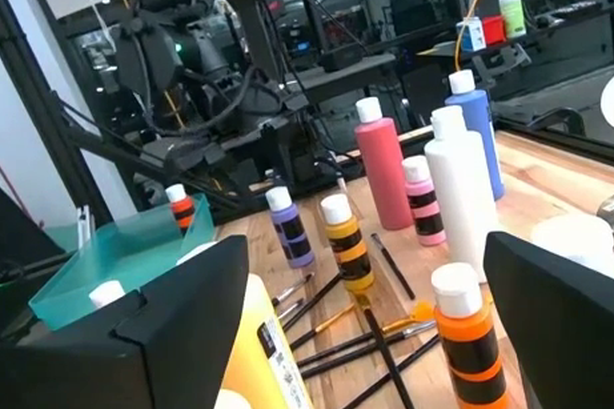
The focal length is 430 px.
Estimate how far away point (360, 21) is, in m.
3.327
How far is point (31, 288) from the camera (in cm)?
75.7
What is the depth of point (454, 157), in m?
0.358
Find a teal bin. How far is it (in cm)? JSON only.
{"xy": [136, 247], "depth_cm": 74.0}
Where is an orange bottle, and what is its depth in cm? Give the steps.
Position in the image: (462, 309)
Edges: (442, 345), (494, 334)
Size in pixels = sqrt((494 - 442)^2 + (345 - 334)^2) = 53 px
Actual size: about 3.1 cm
Distance from the camera = focal length * actual size / size in pixels = 430 * 3.1 / 53 = 25.2 cm
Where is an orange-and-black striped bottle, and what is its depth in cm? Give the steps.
Position in the image: (341, 221)
Edges: (331, 195), (363, 290)
Size in pixels = sqrt((363 - 331)^2 + (290 - 195)^2) = 100 px
Actual size: about 10.4 cm
Distance from the camera = focal length * actual size / size in pixels = 430 * 10.4 / 100 = 44.7 cm
